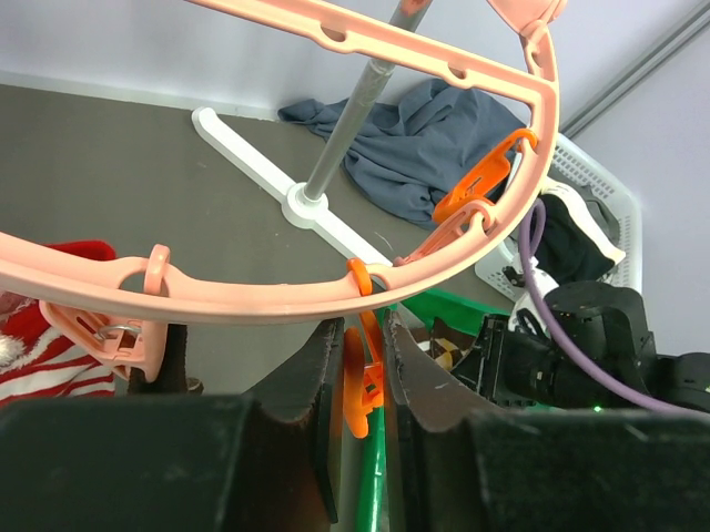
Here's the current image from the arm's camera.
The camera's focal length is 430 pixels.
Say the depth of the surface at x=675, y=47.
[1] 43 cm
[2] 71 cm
[2]
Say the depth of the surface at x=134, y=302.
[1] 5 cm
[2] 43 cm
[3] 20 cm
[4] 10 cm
[4]
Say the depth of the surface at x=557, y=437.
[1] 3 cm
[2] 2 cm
[1]
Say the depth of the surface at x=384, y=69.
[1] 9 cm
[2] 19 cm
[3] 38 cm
[3]
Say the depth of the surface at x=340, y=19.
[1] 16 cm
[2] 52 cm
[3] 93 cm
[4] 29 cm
[1]
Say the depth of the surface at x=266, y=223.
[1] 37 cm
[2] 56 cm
[2]
